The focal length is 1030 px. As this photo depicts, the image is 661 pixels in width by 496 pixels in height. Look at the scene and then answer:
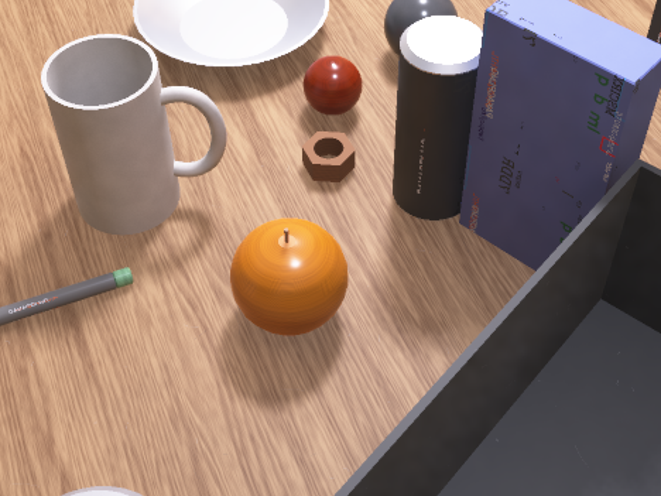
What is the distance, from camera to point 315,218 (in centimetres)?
68.6

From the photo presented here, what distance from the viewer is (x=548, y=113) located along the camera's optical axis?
0.562 meters

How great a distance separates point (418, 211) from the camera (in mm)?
674

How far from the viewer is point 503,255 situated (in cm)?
66.4

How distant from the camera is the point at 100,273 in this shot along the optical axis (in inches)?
25.93

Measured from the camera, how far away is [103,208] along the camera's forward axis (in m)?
0.661

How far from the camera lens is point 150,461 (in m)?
0.573

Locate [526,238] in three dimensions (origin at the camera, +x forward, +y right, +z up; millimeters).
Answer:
(641, 122, 6)

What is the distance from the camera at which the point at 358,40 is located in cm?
80.6

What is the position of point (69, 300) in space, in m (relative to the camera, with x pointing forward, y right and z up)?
(0.637, -0.161, -0.032)

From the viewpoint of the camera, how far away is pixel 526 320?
1.694 feet
